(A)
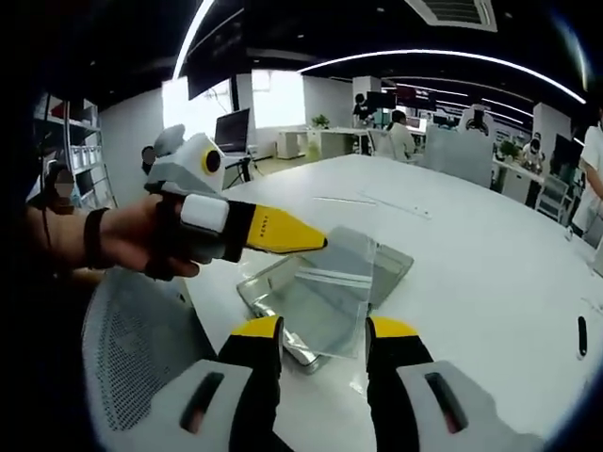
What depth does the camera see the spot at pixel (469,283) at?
Approximately 285 millimeters
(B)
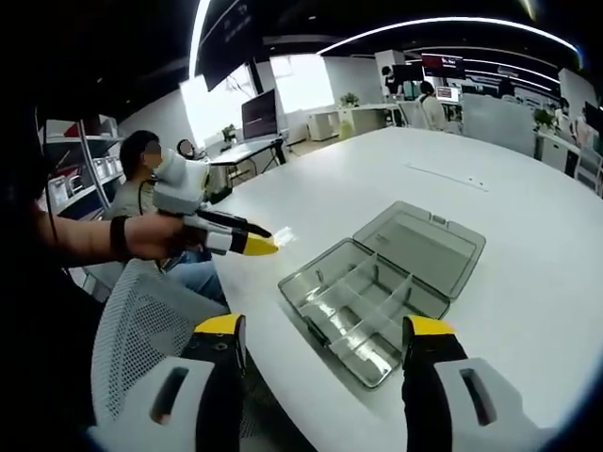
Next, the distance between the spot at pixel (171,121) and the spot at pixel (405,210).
Approximately 4735 millimeters
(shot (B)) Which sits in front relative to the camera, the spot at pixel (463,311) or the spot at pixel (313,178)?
The spot at pixel (463,311)
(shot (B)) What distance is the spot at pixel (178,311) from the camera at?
Approximately 184 millimeters
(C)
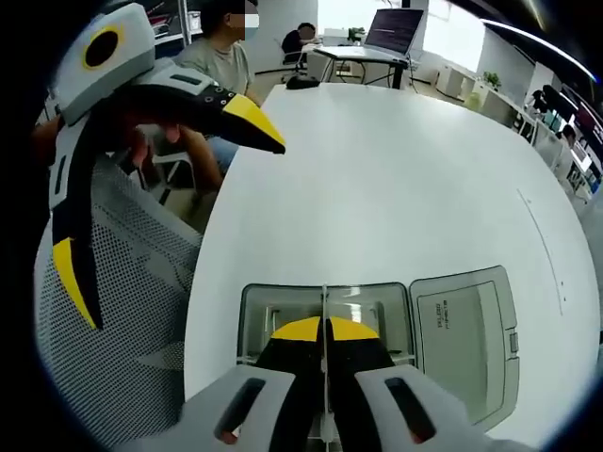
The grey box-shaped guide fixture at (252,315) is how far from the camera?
Approximately 126 millimeters
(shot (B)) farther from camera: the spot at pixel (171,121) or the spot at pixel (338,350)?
The spot at pixel (171,121)
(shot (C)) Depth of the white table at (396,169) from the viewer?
Approximately 265 millimeters
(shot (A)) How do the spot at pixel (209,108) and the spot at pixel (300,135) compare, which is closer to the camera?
The spot at pixel (209,108)
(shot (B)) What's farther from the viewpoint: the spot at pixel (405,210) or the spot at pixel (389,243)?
The spot at pixel (405,210)
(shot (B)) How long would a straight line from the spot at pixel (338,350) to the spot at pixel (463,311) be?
Approximately 159 millimeters
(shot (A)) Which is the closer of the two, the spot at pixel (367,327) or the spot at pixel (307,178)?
The spot at pixel (367,327)
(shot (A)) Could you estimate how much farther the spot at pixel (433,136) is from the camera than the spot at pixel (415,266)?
Approximately 600 millimeters
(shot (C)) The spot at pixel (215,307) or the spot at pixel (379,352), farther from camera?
The spot at pixel (215,307)
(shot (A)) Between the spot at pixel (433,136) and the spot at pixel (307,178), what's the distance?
Approximately 820 millimeters
